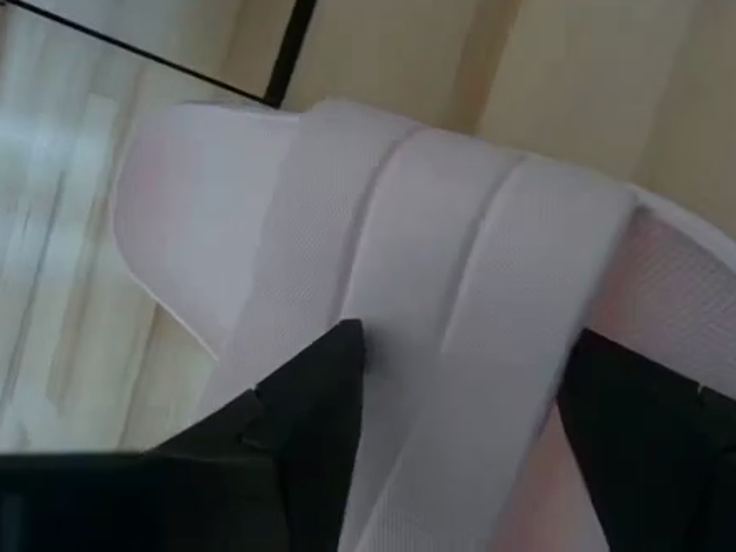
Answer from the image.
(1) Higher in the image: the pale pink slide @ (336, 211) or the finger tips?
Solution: The pale pink slide @ (336, 211)
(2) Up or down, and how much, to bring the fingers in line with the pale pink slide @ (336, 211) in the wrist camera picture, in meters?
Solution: 0.025 metres up
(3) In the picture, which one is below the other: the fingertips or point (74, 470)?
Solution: Point (74, 470)
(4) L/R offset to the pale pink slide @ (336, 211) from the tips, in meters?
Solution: 0.026 metres to the left
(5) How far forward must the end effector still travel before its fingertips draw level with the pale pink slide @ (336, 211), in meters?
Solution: About 0.014 metres
